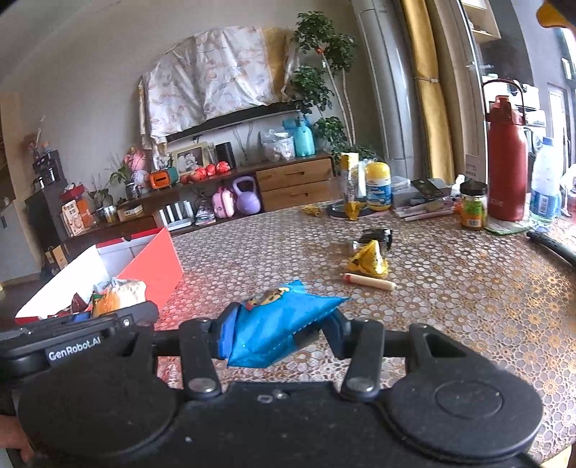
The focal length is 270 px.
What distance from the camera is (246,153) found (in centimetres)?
194.1

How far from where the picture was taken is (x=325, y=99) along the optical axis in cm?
155.2

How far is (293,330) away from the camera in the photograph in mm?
108

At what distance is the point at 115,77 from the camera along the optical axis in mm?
1595

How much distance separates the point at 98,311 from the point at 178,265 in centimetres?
33.5

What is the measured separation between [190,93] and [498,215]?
76.79 inches

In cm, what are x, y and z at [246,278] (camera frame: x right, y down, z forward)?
(-6.4, 5.5, 45.2)

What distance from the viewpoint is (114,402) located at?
43 mm

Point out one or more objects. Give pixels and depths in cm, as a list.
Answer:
- red flask (505,162): 37.8 cm

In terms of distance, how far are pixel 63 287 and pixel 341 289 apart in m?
0.495

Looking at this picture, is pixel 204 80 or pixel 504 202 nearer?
pixel 504 202

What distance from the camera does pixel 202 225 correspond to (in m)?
1.827

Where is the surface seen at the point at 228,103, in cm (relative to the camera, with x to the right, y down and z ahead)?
(-37.4, -97.0, 162.6)

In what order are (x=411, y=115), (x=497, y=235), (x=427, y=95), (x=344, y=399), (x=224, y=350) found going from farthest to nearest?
(x=411, y=115) > (x=427, y=95) > (x=497, y=235) > (x=224, y=350) > (x=344, y=399)

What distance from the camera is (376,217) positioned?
571mm

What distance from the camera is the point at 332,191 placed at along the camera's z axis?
168.6 centimetres

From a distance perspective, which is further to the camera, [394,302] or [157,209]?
[157,209]

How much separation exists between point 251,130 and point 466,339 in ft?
6.390
